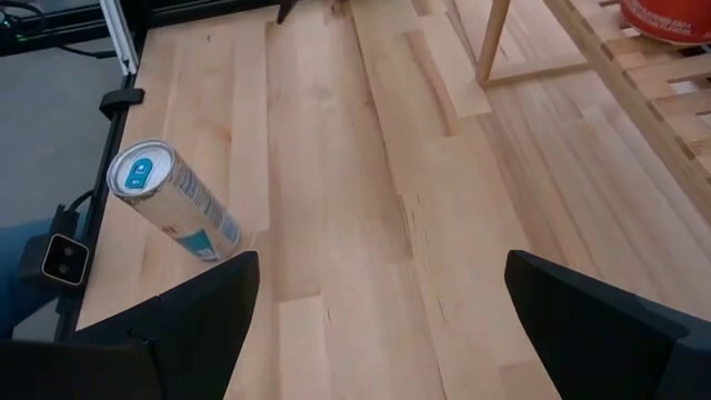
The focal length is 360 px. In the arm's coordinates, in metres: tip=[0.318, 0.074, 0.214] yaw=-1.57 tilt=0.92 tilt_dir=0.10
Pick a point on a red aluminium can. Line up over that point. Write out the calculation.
Red aluminium can: pixel (670, 20)
Going straight down, the gripper lands at: (396, 367)
Offset right in the picture ≈ 0.171 m
Offset up in the picture ≈ 0.161 m
Picture right, in the arm's axes = (cos(yaw), sin(yaw)) = (cos(-1.57), sin(-1.57)) = (0.001, -1.000)
Picture up, in the arm's axes = (-sin(yaw), cos(yaw)) = (1.000, 0.001)
Move = offset right × picture right + offset up × picture up = 0.171 × (0.001, -1.000) + 0.161 × (1.000, 0.001) = (0.161, -0.171) m
New position = tip + move = (0.318, 0.074) + (0.161, -0.171) = (0.479, -0.097) m
Distance to move = √(0.161² + (-0.171)²) = 0.235 m
Already lined up (within 0.02 m)? 0.235 ≥ 0.02, so no
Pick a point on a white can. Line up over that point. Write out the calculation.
White can: pixel (151, 178)
Going straight down, the gripper lands at: (396, 367)
Offset right in the picture ≈ -0.167 m
Offset up in the picture ≈ 0.108 m
Picture right, in the arm's axes = (cos(yaw), sin(yaw)) = (cos(-1.57), sin(-1.57)) = (0.001, -1.000)
Picture up, in the arm's axes = (-sin(yaw), cos(yaw)) = (1.000, 0.001)
Move = offset right × picture right + offset up × picture up = -0.167 × (0.001, -1.000) + 0.108 × (1.000, 0.001) = (0.108, 0.167) m
New position = tip + move = (0.318, 0.074) + (0.108, 0.167) = (0.426, 0.241) m
Distance to move = √(0.108² + 0.167²) = 0.199 m
Already lined up (within 0.02 m)? 0.199 ≥ 0.02, so no
